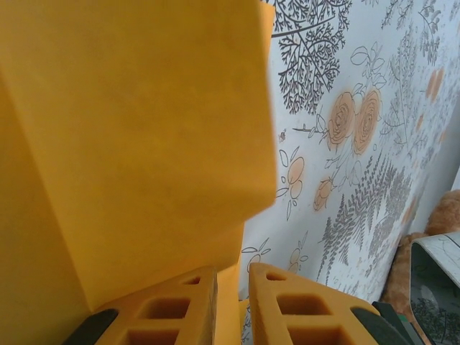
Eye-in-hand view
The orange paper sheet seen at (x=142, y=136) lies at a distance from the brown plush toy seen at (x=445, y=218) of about 53.8 cm.
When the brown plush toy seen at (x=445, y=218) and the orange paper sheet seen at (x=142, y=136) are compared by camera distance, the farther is the brown plush toy.
